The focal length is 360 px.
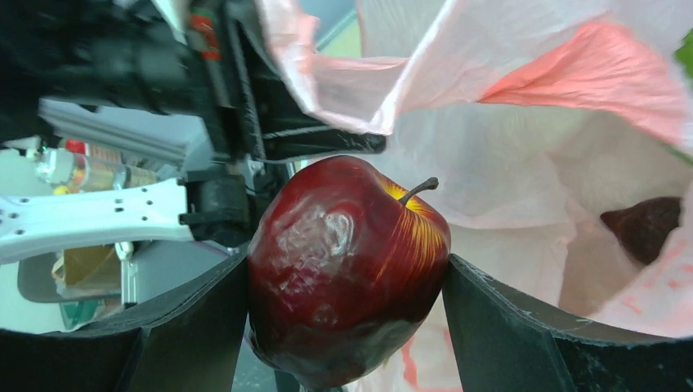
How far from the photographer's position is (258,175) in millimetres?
556

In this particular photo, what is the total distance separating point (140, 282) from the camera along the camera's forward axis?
2.528ft

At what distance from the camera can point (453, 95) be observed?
136mm

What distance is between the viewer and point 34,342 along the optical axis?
0.141ft

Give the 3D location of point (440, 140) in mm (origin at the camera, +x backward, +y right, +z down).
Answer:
(-369, 90, -63)

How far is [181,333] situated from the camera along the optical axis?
0.258 ft

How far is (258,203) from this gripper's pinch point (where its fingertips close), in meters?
0.35

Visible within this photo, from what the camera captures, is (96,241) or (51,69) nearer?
(51,69)

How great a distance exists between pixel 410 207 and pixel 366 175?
0.065 ft

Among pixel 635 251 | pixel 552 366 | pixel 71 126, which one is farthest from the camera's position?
pixel 71 126

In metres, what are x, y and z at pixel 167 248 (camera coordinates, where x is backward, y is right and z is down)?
(-0.720, -0.380, 0.097)

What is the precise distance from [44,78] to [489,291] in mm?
238

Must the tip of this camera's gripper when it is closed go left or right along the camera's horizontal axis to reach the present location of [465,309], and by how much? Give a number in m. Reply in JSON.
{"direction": "right", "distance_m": 0.038}

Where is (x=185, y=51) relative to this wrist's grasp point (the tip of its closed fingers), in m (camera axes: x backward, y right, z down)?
(-0.010, -0.073, -0.093)

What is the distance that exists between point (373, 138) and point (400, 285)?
135mm

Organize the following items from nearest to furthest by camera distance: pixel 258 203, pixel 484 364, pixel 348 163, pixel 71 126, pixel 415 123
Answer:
pixel 484 364
pixel 348 163
pixel 415 123
pixel 258 203
pixel 71 126

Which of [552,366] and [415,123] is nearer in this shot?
[552,366]

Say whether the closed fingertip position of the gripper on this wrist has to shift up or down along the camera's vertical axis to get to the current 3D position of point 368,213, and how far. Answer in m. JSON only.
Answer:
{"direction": "up", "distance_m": 0.022}

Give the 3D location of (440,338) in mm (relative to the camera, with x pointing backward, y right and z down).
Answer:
(-352, 87, 137)

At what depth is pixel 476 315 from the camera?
0.10 m

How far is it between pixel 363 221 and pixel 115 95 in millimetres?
168

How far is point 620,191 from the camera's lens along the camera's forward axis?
28.3cm

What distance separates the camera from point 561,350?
0.202ft

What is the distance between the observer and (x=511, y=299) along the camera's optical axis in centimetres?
9.2

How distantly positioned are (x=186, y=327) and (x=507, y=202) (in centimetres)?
31.2

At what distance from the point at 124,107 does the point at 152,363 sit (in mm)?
183

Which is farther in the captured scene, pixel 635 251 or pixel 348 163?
pixel 635 251
